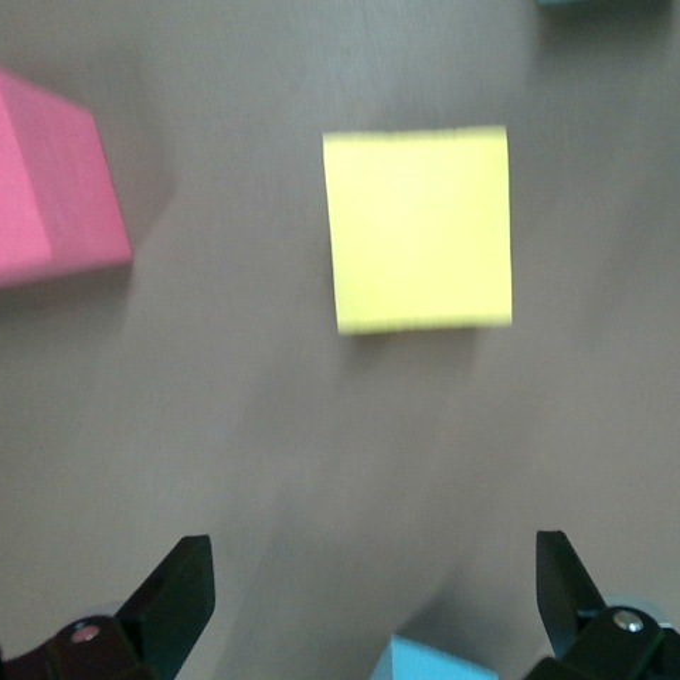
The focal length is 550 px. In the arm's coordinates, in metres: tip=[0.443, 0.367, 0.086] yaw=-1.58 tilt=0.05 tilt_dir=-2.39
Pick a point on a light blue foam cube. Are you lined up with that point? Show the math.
Light blue foam cube: at (405, 659)
Spot straight below the gripper: (379, 441)
Error right in the picture: about 0.010 m
Error up in the picture: about -0.103 m
Picture right, in the arm's axes = (cos(yaw), sin(yaw)) = (cos(-1.58), sin(-1.58)) = (-0.009, -1.000)
Picture up, in the arm's axes = (-sin(yaw), cos(yaw)) = (1.000, -0.009)
Move = error right * picture right + error up * picture up = 0.010 * (-0.009, -1.000) + (-0.103) * (1.000, -0.009) = (-0.103, -0.009) m
Goal = tip + move = (0.443, 0.367) + (-0.103, -0.009) = (0.340, 0.358) m
Length of the move = sqrt((-0.103)^2 + (-0.009)^2) = 0.103 m
Lined up (within 0.02 m)? 0.103 >= 0.02, so no
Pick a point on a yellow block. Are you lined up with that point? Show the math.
Yellow block: at (418, 199)
Spot straight below the gripper: (379, 441)
Error right in the picture: about 0.016 m
Error up in the picture: about 0.102 m
Picture right, in the arm's axes = (cos(yaw), sin(yaw)) = (cos(-1.58), sin(-1.58)) = (-0.009, -1.000)
Picture up, in the arm's axes = (-sin(yaw), cos(yaw)) = (1.000, -0.009)
Move = error right * picture right + error up * picture up = 0.016 * (-0.009, -1.000) + 0.102 * (1.000, -0.009) = (0.102, -0.017) m
Goal = tip + move = (0.443, 0.367) + (0.102, -0.017) = (0.545, 0.350) m
Length of the move = sqrt(0.102^2 + (-0.017)^2) = 0.103 m
Lined up (within 0.02 m)? 0.103 >= 0.02, so no
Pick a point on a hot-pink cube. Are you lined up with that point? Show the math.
Hot-pink cube: at (37, 216)
Spot straight below the gripper: (379, 441)
Error right in the picture: about -0.107 m
Error up in the picture: about 0.099 m
Picture right, in the arm's axes = (cos(yaw), sin(yaw)) = (cos(-1.58), sin(-1.58)) = (-0.009, -1.000)
Picture up, in the arm's axes = (-sin(yaw), cos(yaw)) = (1.000, -0.009)
Move = error right * picture right + error up * picture up = -0.107 * (-0.009, -1.000) + 0.099 * (1.000, -0.009) = (0.100, 0.106) m
Goal = tip + move = (0.443, 0.367) + (0.100, 0.106) = (0.543, 0.473) m
Length of the move = sqrt(0.100^2 + 0.106^2) = 0.146 m
Lined up (within 0.02 m)? 0.146 >= 0.02, so no
